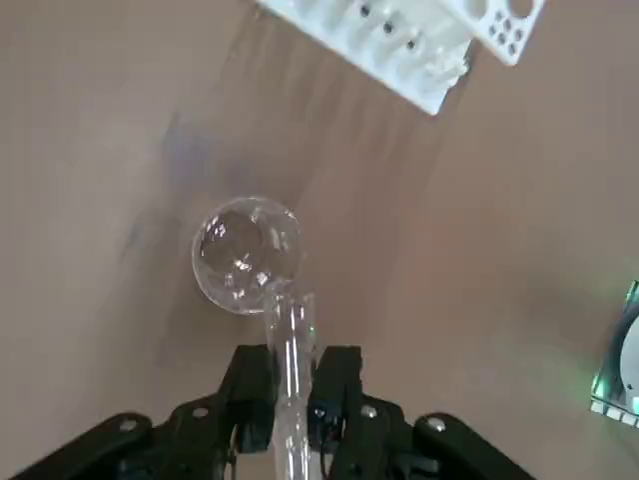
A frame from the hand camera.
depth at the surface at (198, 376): 13.5 inches
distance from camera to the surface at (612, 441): 22.3 inches
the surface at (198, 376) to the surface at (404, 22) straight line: 15.1 inches
